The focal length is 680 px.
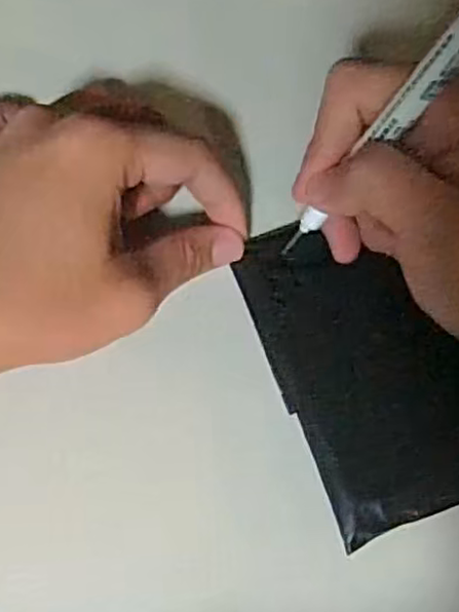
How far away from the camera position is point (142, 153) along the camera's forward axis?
253 mm

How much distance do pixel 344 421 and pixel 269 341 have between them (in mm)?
47

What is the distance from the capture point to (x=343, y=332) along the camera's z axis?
0.276 m

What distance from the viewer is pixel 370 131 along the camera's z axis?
23.3 cm

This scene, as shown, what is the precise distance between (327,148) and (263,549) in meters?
0.157

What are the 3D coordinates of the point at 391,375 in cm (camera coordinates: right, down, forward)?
(6.4, 2.8, 26.6)

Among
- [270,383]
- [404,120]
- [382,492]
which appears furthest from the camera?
[270,383]

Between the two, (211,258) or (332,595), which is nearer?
(332,595)

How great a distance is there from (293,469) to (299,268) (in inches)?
3.30

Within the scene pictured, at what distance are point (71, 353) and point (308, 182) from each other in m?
0.105

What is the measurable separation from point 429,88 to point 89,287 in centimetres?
12.6

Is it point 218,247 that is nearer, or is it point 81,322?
point 81,322

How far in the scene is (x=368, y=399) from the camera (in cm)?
26.7

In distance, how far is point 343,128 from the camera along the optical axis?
0.784 ft

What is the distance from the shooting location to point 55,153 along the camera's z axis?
0.781 ft

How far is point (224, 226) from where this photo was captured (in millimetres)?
289

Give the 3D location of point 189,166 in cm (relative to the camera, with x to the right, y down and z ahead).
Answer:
(-1.5, -5.2, 26.8)

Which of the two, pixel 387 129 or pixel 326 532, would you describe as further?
pixel 326 532

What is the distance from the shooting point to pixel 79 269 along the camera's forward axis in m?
0.238

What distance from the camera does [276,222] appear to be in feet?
0.994

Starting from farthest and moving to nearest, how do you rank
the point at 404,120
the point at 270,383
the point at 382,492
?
the point at 270,383, the point at 382,492, the point at 404,120

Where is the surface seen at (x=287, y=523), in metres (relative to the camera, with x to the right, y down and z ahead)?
(0.024, 0.089, 0.270)

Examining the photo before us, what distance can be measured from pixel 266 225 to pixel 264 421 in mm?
85
